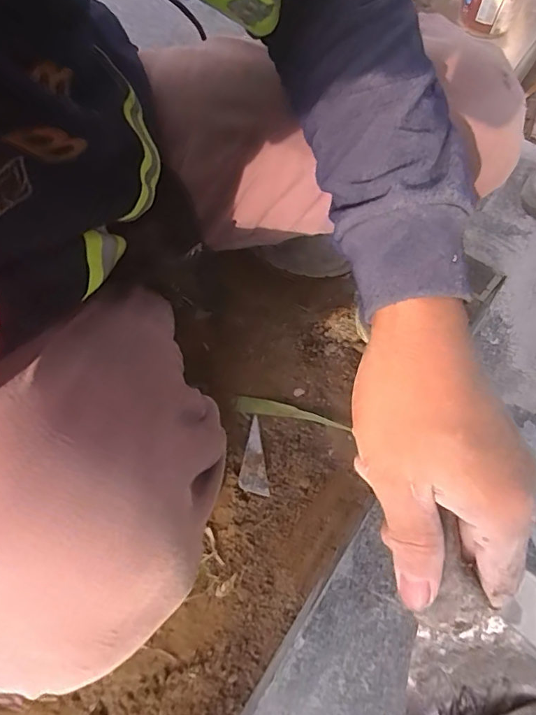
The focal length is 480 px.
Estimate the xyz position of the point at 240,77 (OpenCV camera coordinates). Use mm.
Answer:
(-21, -208, 335)

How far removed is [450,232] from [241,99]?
0.715 feet

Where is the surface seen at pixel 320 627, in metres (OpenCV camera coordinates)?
(0.054, 0.250, 0.498)

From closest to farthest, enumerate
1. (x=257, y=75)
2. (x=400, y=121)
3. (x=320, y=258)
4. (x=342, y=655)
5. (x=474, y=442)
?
(x=474, y=442) → (x=400, y=121) → (x=257, y=75) → (x=342, y=655) → (x=320, y=258)

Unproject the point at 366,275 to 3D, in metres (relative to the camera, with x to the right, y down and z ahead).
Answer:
(0.045, -0.038, 0.209)

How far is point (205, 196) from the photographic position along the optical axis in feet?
1.237

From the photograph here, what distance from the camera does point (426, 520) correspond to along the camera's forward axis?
204 millimetres

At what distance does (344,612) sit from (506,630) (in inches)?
12.18

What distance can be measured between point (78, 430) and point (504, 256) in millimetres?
546

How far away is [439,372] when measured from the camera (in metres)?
0.189

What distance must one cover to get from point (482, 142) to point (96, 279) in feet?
0.833

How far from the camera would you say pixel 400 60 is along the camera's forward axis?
21.1cm

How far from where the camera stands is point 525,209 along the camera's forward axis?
573 millimetres

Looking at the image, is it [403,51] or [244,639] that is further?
[244,639]

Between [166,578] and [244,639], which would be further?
[244,639]

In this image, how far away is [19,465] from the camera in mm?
208

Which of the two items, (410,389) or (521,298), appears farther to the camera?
(521,298)

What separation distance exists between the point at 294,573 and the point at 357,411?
1.509 ft

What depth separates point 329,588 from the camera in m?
0.504

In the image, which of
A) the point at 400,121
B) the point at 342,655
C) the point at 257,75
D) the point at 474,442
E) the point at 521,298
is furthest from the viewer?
the point at 521,298

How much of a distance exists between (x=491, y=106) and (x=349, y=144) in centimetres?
12.2

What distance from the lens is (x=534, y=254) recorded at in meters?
0.570

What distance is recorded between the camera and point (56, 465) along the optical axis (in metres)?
0.206
